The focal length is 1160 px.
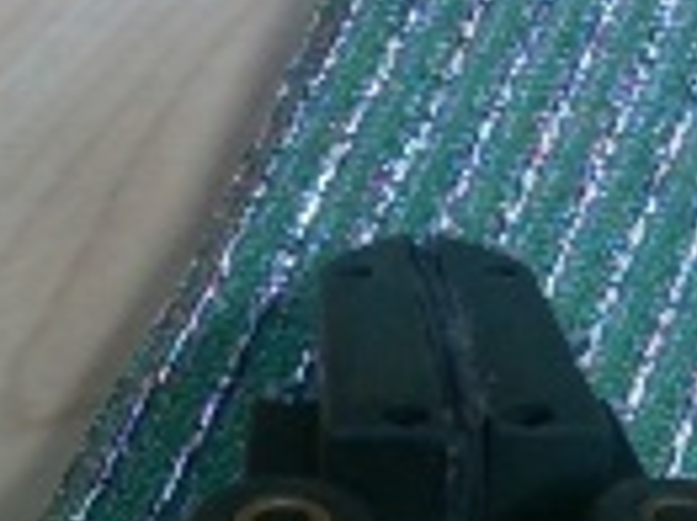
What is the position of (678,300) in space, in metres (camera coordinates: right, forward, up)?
(0.033, 0.116, -0.004)

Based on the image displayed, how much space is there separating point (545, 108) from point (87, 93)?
5.1 centimetres

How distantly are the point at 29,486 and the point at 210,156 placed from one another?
42 millimetres

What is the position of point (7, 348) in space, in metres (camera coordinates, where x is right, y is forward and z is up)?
(-0.036, 0.121, -0.009)

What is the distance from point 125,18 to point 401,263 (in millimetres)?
53

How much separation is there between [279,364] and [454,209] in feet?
0.079

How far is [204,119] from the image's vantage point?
132mm

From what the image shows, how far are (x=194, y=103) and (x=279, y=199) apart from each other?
20 millimetres

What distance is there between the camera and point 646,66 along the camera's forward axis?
0.412ft

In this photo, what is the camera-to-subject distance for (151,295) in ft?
0.410

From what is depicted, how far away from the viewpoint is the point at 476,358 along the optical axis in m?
0.087

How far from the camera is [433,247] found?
0.348 ft

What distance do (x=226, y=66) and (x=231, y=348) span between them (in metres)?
0.037

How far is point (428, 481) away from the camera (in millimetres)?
79

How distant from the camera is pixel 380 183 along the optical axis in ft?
0.376

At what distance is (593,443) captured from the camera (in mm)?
78

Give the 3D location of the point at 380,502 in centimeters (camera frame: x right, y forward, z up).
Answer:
(0.2, 7.9, -1.7)

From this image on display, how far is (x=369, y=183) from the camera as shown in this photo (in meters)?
0.114
